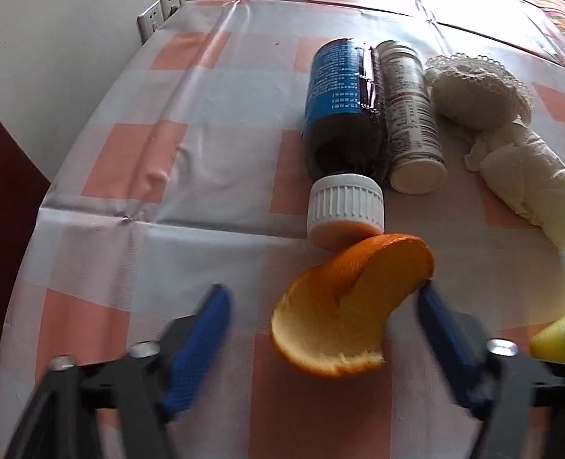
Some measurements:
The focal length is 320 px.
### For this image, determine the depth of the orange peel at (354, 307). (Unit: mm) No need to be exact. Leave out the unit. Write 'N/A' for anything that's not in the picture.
100

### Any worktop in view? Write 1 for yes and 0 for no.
1

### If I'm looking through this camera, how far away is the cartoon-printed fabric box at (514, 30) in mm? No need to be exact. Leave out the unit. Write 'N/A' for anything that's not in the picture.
N/A

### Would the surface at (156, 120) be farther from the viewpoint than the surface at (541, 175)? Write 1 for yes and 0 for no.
1

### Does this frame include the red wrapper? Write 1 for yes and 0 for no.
0

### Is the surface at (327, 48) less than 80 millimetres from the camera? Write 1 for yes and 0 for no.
0

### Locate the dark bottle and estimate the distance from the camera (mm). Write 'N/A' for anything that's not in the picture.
(347, 113), 123 millimetres

